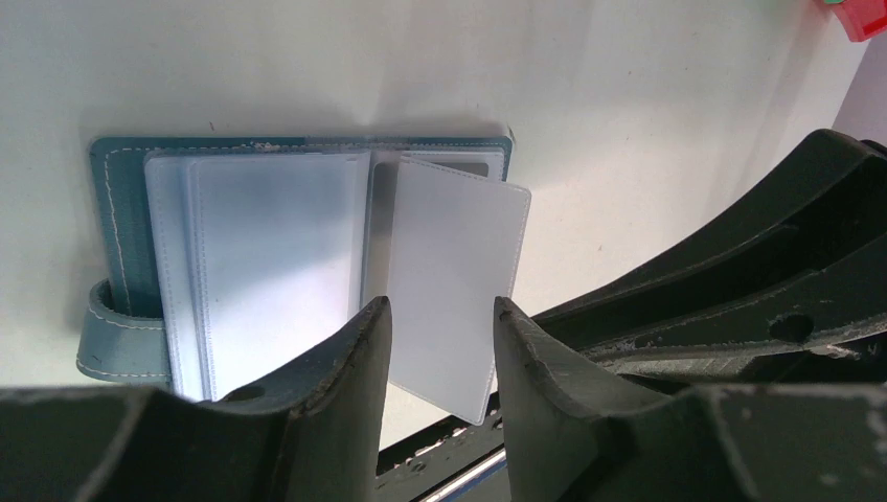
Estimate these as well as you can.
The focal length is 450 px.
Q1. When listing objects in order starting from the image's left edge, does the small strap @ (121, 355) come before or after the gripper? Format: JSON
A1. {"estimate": "before"}

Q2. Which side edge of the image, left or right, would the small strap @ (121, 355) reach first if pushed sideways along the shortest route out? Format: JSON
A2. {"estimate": "left"}

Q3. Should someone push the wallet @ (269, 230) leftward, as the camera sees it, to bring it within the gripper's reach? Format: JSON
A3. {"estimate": "no"}

